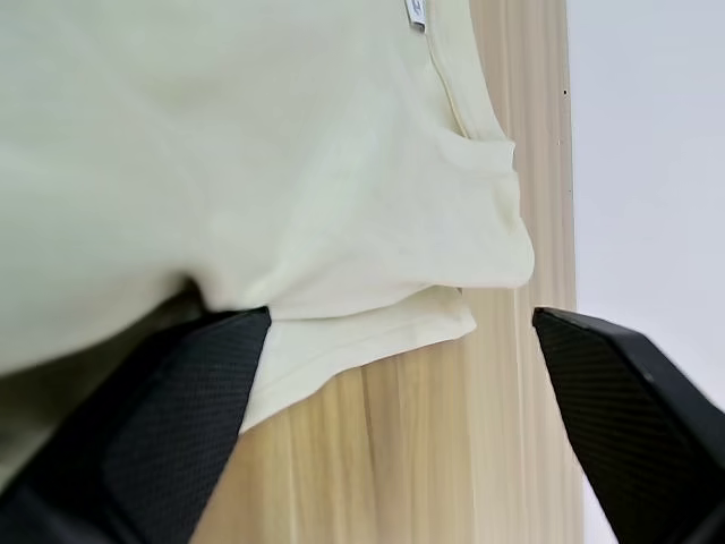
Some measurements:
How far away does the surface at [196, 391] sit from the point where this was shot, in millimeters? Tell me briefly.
67 mm or so.

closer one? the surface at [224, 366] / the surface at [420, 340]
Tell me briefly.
The surface at [224, 366] is closer to the camera.

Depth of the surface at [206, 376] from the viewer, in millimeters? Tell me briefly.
Approximately 70 mm.

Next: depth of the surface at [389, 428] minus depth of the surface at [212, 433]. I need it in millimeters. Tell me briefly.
About 96 mm further away.

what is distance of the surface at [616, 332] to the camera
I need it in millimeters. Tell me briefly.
Somewhere near 70 mm.

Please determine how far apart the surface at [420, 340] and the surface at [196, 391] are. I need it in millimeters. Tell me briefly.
I'd say 114 mm.

